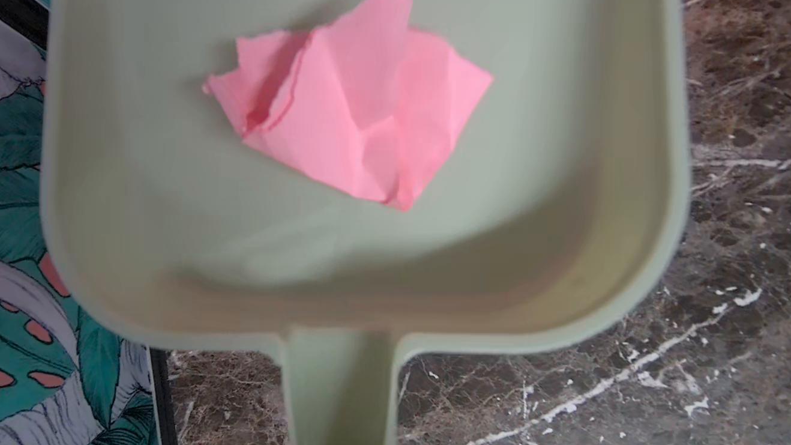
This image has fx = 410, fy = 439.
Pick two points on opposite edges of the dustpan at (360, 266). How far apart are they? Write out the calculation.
Physical span: about 10.7 cm
Edge pixels: (57, 266), (664, 266)
Span in pixels = 664 - 57 = 607 px
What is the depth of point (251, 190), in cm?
9.8
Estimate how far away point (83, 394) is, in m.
0.422
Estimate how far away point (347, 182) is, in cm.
9.4
